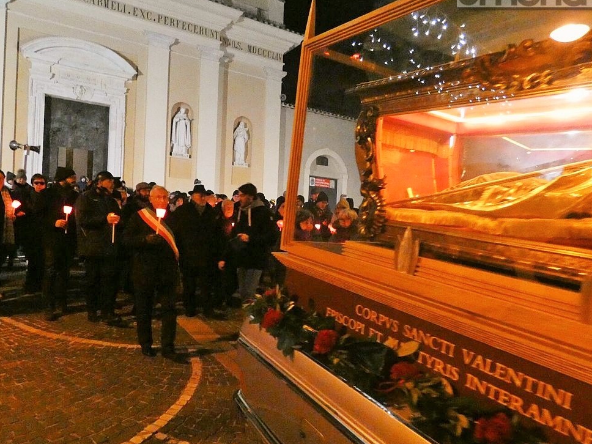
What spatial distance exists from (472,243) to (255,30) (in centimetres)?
1793

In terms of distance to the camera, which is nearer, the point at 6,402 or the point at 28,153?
the point at 6,402

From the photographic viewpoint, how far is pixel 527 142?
2.63m

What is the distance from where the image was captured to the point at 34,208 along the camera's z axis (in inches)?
268

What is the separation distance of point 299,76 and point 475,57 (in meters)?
1.23

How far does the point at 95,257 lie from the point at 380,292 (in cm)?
458

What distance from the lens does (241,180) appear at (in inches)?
728

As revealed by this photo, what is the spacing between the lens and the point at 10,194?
7.32 m

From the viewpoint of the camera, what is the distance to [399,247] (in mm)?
2436

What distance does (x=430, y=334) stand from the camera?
2061mm

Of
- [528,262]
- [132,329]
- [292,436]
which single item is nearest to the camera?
[528,262]

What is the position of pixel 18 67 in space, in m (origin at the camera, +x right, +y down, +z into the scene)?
(-7.90, -4.38, 13.85)

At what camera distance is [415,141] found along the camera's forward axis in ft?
10.5

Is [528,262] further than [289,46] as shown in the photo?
No

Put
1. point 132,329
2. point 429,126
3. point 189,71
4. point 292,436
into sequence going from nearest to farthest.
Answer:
point 292,436
point 429,126
point 132,329
point 189,71

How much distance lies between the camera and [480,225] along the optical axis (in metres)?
2.29

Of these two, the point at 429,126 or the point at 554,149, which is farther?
the point at 429,126

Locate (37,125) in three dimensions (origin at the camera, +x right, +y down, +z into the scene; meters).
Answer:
(-7.56, -2.81, 14.18)

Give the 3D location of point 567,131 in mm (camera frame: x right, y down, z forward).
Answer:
(1321, -441, 2424)

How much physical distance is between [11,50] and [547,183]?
15.3 meters

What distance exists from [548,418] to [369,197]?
1.78 m

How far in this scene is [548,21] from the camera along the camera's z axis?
2.25 meters

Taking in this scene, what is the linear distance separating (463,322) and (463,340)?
94mm
